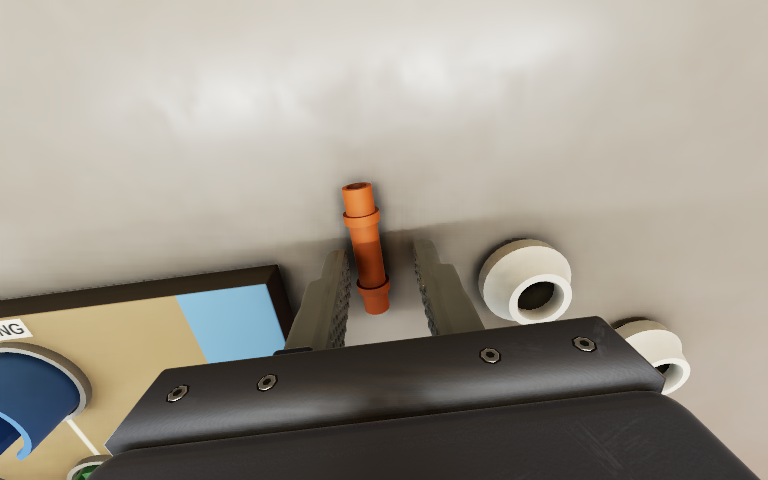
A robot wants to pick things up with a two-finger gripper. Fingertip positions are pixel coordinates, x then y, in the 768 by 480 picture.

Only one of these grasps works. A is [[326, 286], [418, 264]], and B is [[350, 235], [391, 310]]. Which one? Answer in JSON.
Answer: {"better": "A", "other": "finger_hits_object"}

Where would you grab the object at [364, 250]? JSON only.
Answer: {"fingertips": [[335, 251], [400, 242]]}

